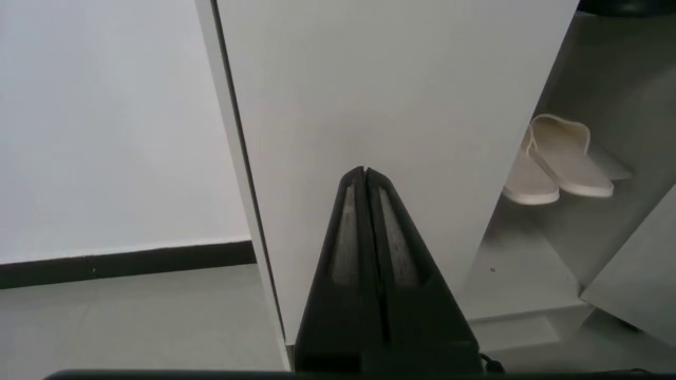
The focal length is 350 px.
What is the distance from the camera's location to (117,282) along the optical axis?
2.209 feet

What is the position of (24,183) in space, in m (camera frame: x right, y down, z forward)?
(-0.488, -0.019, 0.537)

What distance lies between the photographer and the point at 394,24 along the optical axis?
20.0 cm

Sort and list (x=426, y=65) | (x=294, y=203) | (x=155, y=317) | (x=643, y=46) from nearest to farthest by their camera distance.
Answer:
(x=426, y=65), (x=294, y=203), (x=643, y=46), (x=155, y=317)

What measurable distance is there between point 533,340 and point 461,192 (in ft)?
1.49

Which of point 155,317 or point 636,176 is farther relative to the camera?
point 155,317

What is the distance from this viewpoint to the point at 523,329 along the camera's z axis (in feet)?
1.98

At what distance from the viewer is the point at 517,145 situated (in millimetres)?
280

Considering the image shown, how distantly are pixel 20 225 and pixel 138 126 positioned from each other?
12.01 inches

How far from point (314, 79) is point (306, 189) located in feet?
0.28

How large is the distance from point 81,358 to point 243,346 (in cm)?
26.7

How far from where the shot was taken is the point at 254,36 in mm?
188

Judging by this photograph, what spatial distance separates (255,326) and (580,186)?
53.5cm

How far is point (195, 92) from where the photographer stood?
0.48 meters

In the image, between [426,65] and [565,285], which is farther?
[565,285]

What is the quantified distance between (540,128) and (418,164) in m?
0.28

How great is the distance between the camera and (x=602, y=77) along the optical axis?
466 mm

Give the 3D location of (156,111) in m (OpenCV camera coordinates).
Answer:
(-0.257, -0.119, 0.490)

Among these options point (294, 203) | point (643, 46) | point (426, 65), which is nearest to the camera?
point (426, 65)

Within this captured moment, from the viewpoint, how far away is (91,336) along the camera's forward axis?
1.974ft

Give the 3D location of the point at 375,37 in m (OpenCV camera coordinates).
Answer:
(0.022, -0.092, 0.203)

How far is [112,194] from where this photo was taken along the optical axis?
0.57m

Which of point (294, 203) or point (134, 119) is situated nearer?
point (294, 203)
